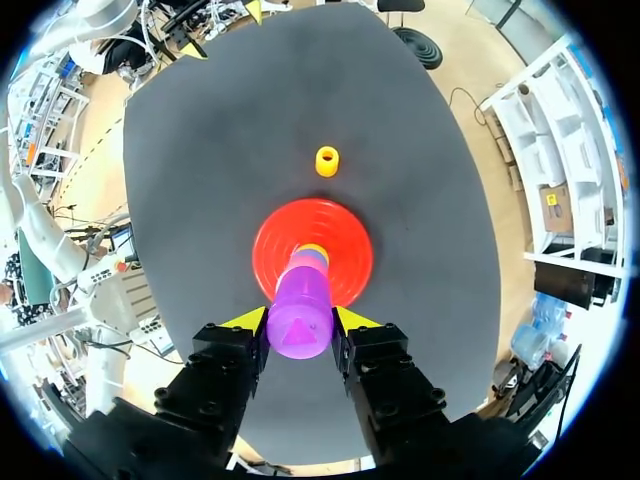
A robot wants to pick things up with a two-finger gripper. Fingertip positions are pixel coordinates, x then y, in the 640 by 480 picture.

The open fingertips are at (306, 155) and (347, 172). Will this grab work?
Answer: Yes

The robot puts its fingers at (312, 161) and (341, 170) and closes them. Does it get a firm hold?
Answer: Yes

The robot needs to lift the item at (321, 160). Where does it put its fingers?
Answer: [[309, 163], [345, 164]]

